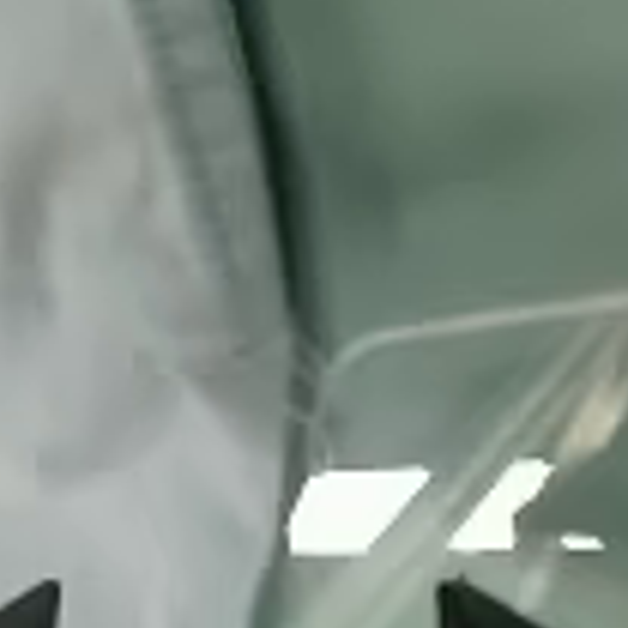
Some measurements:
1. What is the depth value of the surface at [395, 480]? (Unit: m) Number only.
0.19
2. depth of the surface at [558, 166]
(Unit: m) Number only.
0.15
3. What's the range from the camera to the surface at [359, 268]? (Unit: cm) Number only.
18
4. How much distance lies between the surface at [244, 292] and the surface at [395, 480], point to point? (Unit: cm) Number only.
3
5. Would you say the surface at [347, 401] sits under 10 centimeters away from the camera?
no
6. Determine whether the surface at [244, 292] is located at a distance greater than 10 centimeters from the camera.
yes
